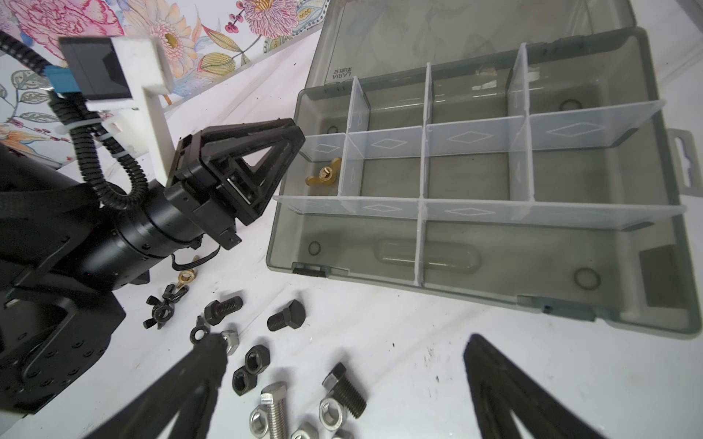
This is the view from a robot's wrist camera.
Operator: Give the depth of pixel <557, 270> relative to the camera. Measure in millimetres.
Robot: 199
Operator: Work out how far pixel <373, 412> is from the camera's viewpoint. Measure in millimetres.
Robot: 222
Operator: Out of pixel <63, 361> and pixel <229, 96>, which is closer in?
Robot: pixel <63, 361>
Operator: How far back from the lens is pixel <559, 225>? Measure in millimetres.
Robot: 205
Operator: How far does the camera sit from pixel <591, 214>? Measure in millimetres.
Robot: 172
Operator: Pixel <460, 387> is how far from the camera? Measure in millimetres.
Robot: 203
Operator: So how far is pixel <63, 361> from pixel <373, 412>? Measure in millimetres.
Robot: 242
